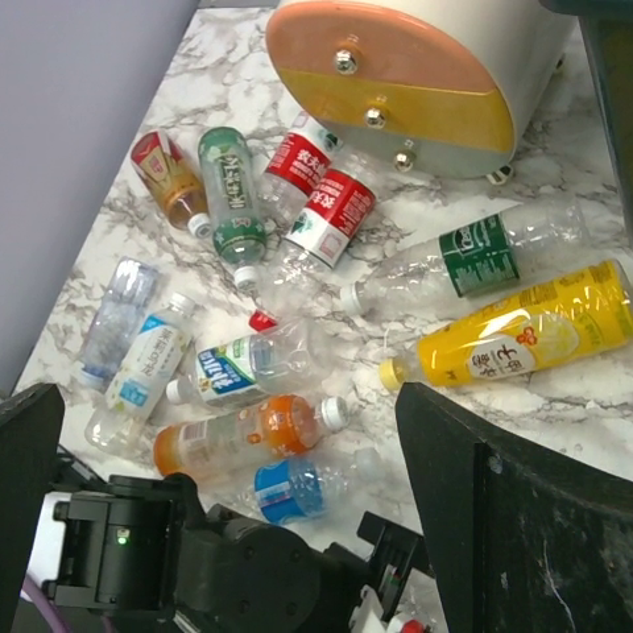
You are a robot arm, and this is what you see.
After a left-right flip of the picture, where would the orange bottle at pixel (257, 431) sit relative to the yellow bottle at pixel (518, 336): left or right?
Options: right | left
right
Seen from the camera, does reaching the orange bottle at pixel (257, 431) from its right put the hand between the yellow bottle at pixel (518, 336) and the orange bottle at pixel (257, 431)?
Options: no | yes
yes
